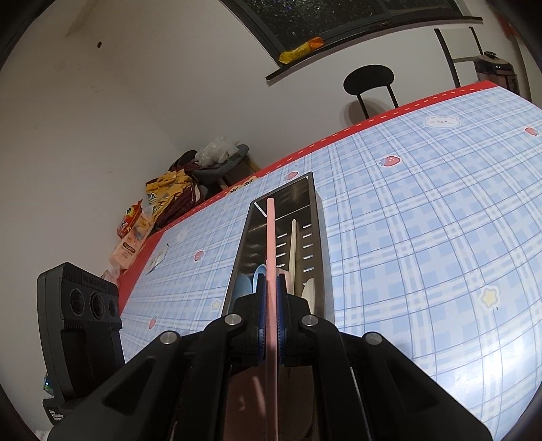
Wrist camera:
Need depth of the spot at (183, 64) from the camera. (Unit: cm) Answer: About 86.2 centimetres.
Tell me how far into the scene the spot at (167, 199) sits, measured from the camera. (Unit: cm) Answer: About 83.2 centimetres.
Which sits in front relative to the camera, the spot at (384, 291) or the spot at (361, 218)? Answer: The spot at (384, 291).
